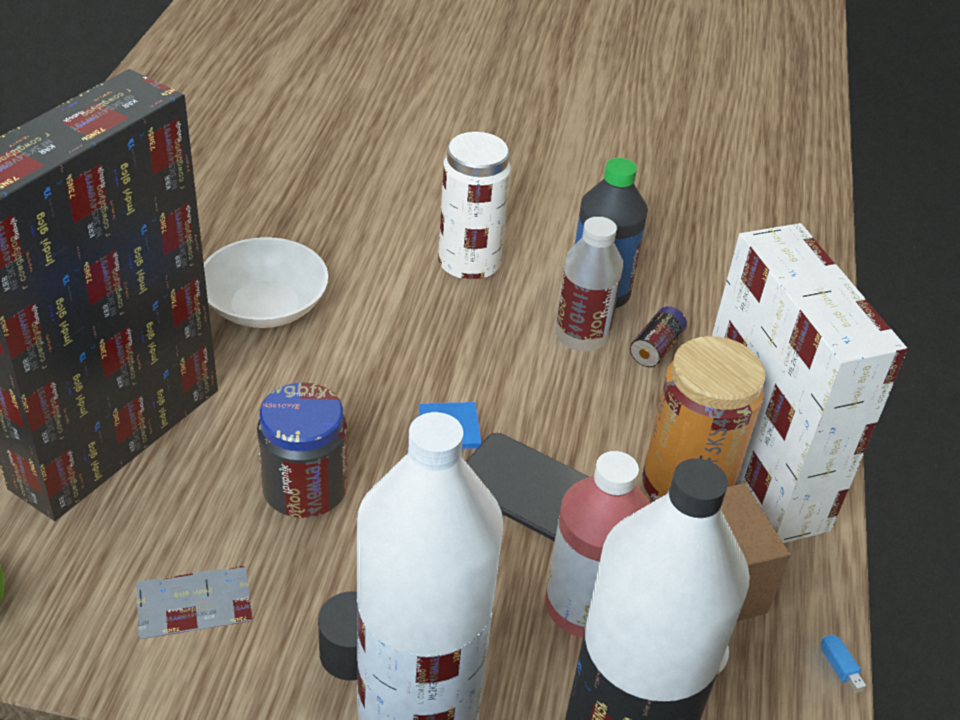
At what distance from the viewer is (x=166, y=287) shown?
0.99 m

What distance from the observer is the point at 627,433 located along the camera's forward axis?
1.12m

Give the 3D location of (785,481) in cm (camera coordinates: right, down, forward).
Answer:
(25.0, 9.9, 99.6)

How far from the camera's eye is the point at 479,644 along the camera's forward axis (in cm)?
78.1

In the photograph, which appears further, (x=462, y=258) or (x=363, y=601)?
(x=462, y=258)

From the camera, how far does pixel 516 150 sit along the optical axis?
4.750 feet

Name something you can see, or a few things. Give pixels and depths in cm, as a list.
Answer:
- bottle (590, 287): 114.3 cm
- bowl (264, 281): 123.7 cm

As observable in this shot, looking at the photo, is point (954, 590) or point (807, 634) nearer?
point (807, 634)

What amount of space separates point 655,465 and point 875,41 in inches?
99.36

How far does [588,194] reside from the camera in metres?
1.19

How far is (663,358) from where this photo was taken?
3.935 ft

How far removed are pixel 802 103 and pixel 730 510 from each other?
791mm

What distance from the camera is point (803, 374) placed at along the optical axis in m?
0.94

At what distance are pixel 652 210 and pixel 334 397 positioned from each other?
53.6 cm

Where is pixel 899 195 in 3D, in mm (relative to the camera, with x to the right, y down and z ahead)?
(928, -364, 2692)

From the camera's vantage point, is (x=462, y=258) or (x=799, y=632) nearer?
(x=799, y=632)

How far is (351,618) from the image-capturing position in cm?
90.2

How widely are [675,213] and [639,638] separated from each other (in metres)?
0.76
